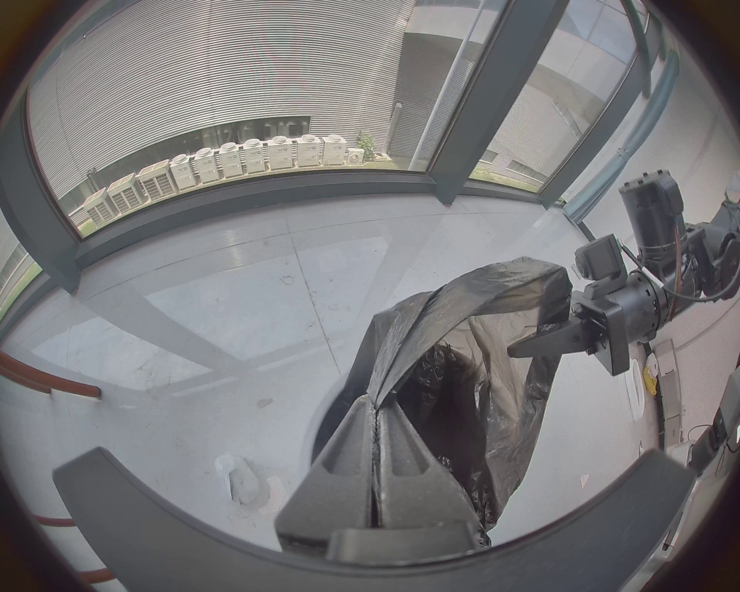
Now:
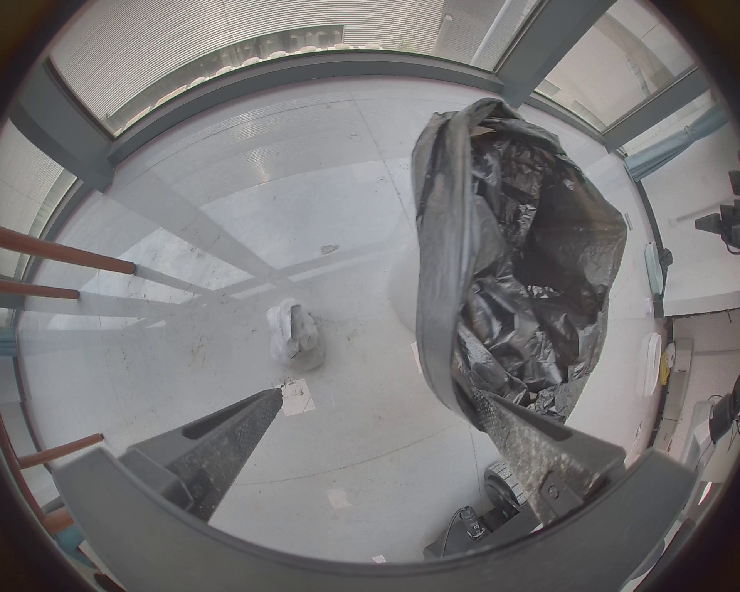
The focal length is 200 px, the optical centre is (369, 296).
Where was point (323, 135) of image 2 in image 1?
[258, 278]
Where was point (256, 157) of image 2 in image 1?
[198, 302]
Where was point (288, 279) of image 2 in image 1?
[230, 430]
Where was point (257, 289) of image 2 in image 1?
[205, 437]
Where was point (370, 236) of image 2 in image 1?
[301, 387]
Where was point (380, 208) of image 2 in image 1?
[309, 357]
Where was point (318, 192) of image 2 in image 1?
[252, 344]
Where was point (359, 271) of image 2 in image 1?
[293, 423]
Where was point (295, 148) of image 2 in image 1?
[232, 294]
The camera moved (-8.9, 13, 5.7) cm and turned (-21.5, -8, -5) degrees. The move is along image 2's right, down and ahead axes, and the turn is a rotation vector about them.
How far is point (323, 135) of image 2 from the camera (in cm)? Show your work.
Match in image 1: (258, 278)
Lens distortion: too large to triangulate
Depth by eye ~ 36.3 cm
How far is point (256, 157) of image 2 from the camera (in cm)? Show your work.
Match in image 1: (198, 302)
Lens distortion: too large to triangulate
Depth by eye ~ 33.7 cm
